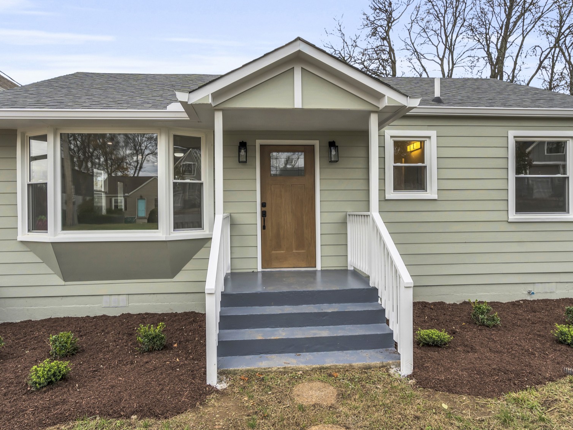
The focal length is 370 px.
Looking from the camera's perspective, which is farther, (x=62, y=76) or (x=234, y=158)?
(x=62, y=76)

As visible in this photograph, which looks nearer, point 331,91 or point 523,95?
point 331,91

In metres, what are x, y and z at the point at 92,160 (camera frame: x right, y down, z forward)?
(-2.59, -0.73, 4.97)

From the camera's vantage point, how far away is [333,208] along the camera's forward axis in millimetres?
5575

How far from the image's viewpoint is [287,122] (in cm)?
481

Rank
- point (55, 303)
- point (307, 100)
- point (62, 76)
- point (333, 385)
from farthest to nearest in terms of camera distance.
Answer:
point (62, 76), point (55, 303), point (307, 100), point (333, 385)

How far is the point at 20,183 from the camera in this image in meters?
5.06

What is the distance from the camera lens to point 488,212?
19.0 ft

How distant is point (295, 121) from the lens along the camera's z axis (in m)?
4.75

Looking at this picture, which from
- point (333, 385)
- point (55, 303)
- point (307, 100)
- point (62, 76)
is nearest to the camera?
point (333, 385)

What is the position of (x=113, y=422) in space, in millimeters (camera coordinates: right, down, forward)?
(-1302, 1551, 2845)

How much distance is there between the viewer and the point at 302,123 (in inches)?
194

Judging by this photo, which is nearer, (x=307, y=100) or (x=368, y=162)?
(x=307, y=100)

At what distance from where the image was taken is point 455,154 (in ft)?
18.7

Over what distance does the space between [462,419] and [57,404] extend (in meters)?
3.17

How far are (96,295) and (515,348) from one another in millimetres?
5341

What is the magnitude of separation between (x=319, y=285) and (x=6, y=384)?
3.21 meters

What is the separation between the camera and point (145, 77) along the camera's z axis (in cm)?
678

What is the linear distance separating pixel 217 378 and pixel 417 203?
3.85m

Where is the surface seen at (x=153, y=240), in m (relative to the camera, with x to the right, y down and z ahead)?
(-1.81, 0.34, 5.06)

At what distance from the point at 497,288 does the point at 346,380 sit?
373cm

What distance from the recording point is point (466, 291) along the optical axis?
584cm

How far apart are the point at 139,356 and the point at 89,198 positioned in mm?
2273
